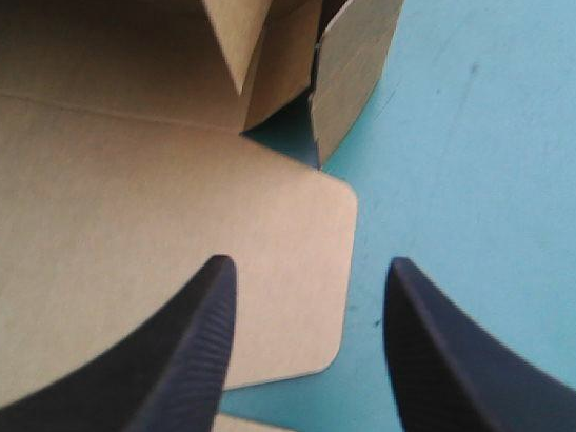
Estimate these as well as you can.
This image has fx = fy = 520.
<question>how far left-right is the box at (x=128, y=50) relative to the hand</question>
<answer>The side-to-side move that centers the gripper on the box at (x=128, y=50) is 14.4 cm to the left.</answer>
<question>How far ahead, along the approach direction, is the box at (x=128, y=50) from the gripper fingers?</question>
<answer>In the pointing direction, the distance still to close between the jaws and the box at (x=128, y=50) is 32.2 cm.</answer>
